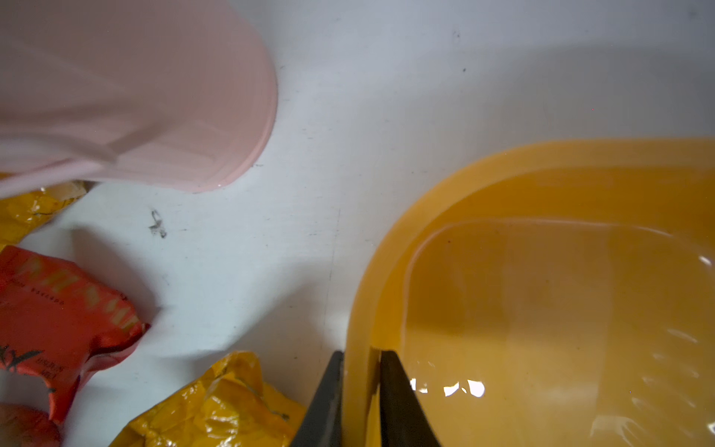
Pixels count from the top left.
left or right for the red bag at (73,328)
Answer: left
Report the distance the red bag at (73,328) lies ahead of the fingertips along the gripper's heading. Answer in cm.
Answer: Approx. 2.1 cm.
